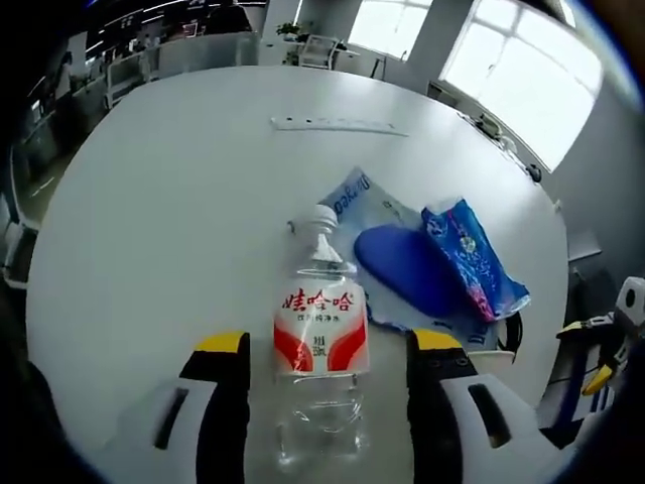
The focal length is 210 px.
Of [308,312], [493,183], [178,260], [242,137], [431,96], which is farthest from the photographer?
[431,96]

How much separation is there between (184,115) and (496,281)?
515 millimetres

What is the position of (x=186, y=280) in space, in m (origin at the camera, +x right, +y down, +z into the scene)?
(-0.111, 0.032, 0.138)

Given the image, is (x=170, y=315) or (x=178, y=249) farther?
(x=178, y=249)

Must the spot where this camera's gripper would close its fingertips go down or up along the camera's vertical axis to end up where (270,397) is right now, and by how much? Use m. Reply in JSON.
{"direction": "down", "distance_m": 0.054}

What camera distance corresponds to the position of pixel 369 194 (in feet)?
0.722

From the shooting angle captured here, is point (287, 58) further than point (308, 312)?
Yes

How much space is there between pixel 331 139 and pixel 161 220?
0.845ft

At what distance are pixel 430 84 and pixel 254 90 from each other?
7.247ft

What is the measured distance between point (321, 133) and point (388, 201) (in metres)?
0.169

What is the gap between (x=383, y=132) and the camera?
376mm

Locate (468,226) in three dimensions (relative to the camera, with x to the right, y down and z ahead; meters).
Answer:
(0.147, -0.014, 0.190)

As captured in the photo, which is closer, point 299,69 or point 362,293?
point 362,293

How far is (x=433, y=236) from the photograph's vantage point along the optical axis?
0.184m

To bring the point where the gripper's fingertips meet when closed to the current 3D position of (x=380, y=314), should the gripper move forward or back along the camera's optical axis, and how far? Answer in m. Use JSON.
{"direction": "forward", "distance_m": 0.032}

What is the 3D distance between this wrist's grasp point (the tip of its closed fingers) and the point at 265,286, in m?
0.056

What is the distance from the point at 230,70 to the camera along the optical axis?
19.92 inches

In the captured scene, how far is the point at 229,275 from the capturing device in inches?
5.95

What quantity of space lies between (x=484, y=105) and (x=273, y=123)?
2588mm

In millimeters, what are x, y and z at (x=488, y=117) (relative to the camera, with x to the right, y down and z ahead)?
(1160, -888, 1024)

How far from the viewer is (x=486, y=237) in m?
0.180

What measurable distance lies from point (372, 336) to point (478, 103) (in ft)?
8.862

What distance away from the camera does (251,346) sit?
0.126 metres

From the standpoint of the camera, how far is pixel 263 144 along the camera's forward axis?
257 mm

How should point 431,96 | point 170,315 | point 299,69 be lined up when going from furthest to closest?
point 431,96
point 299,69
point 170,315

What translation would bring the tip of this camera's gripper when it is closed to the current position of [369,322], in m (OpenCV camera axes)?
(0.034, 0.013, 0.031)

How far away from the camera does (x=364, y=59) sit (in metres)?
2.411
